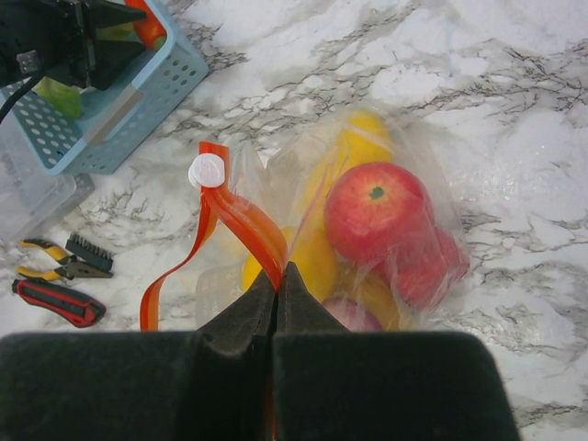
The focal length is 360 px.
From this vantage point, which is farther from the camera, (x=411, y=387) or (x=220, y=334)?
(x=220, y=334)

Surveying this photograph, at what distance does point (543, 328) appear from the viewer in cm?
31.2

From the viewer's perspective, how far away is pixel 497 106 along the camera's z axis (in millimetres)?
324

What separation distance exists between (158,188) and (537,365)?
1.426 ft

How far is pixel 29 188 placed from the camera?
462mm

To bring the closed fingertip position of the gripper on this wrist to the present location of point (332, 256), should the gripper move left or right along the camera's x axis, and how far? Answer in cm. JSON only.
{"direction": "right", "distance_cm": 3.2}

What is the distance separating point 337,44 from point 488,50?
142 millimetres

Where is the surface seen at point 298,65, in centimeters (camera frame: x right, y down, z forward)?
(0.2, -16.7, 38.3)

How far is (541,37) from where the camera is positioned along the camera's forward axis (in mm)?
313

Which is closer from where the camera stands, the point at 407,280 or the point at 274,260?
the point at 274,260

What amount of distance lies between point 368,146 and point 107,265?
14.11 inches

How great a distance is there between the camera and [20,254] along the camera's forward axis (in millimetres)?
517

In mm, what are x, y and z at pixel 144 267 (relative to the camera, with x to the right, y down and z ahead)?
(-188, 56, 446)

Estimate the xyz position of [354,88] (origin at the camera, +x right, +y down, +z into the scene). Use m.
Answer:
(0.058, -0.136, 0.364)

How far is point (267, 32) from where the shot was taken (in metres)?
0.394

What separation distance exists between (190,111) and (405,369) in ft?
1.445

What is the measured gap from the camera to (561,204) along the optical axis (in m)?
0.308

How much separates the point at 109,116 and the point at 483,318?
0.408 meters

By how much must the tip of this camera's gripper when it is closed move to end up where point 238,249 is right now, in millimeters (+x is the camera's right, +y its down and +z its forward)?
(-58, 10, 250)

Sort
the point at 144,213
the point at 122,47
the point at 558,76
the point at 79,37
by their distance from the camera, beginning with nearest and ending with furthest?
the point at 558,76
the point at 79,37
the point at 122,47
the point at 144,213

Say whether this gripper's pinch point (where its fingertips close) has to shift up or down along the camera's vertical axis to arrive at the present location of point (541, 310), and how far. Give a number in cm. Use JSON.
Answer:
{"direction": "down", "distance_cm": 5.7}

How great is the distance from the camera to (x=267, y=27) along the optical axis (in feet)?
1.293

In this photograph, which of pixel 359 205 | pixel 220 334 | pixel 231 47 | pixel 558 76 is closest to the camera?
pixel 220 334

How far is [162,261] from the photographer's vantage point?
17.23 inches

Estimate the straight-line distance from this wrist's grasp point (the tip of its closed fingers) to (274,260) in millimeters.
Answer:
18

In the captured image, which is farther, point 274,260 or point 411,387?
point 274,260

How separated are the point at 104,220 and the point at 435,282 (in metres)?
0.407
